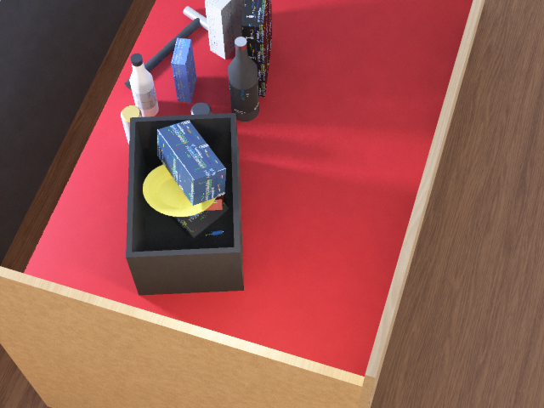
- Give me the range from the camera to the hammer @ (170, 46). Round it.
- 2.7 m.
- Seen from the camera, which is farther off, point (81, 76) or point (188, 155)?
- Point (81, 76).
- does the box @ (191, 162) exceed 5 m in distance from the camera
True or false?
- False.
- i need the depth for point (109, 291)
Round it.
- 2.4 m.
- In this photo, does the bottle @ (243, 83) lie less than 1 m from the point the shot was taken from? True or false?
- False.
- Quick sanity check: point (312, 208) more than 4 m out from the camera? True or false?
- False.
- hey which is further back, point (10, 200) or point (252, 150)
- Point (10, 200).
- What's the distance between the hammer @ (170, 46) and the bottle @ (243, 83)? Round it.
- 0.4 m.
